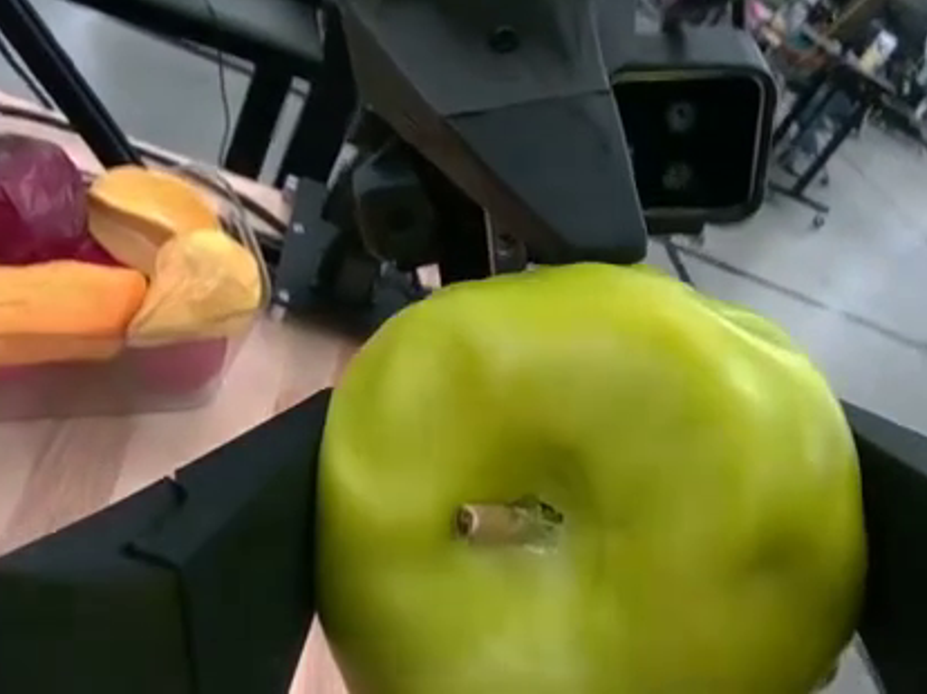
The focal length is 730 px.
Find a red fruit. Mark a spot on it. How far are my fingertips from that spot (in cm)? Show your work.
Where the fingertips would meet: at (576, 419), depth ≈ 10.9 cm
Red fruit: at (14, 182), depth ≈ 44.3 cm
Forward = object depth - fingertip depth = 44.3 - 10.9 = 33.4 cm
Right of the fingertips ≈ -31.2 cm
Down from the fingertips ≈ -8.8 cm
Straight-line distance = √(forward² + right² + down²) = √(33.4² + (-31.2)² + (-8.8)²) = 46.5 cm
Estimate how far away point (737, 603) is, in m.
0.075
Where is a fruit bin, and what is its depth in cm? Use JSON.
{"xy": [162, 377], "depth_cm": 48.8}
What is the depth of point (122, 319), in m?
0.450
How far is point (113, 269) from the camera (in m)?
0.454
